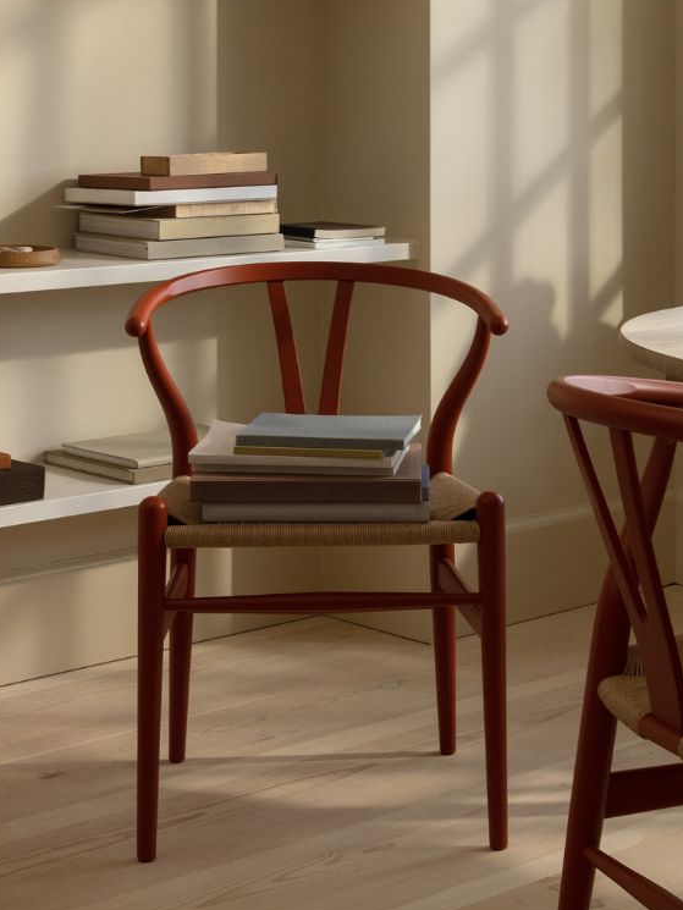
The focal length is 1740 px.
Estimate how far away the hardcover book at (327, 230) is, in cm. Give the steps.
Endpoints: (281, 231), (385, 231)
Real size ≈ 20.8 cm
Apparent size = 385 − 281 = 104 px
Depth = focal length × real size ÷ apparent size = 1740 × 20.8 ÷ 104 = 348.0 cm
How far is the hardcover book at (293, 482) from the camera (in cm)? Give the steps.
Endpoints: (191, 472), (421, 472)
Real size ≈ 32.6 cm
Apparent size = 421 − 191 = 230 px
Depth = focal length × real size ÷ apparent size = 1740 × 32.6 ÷ 230 = 246.6 cm
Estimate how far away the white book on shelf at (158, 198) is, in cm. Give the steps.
Endpoints: (64, 199), (277, 196)
Real size ≈ 39.3 cm
Apparent size = √((277 − 64)² + (199 − 196)²) = 213 px
Depth = focal length × real size ÷ apparent size = 1740 × 39.3 ÷ 213 = 321.0 cm
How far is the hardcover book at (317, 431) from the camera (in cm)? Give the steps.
Endpoints: (239, 432), (416, 435)
Real size ≈ 25.7 cm
Apparent size = √((416 − 239)² + (435 − 432)²) = 177 px
Depth = focal length × real size ÷ apparent size = 1740 × 25.7 ÷ 177 = 252.6 cm
